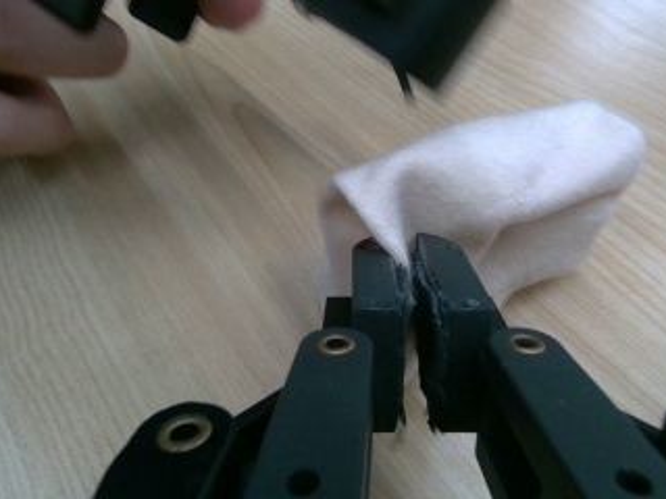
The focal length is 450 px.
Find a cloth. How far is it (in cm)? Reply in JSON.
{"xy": [506, 184], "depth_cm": 8.8}
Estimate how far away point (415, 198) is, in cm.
9.1
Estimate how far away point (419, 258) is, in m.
0.089
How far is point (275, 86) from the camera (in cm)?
19.1
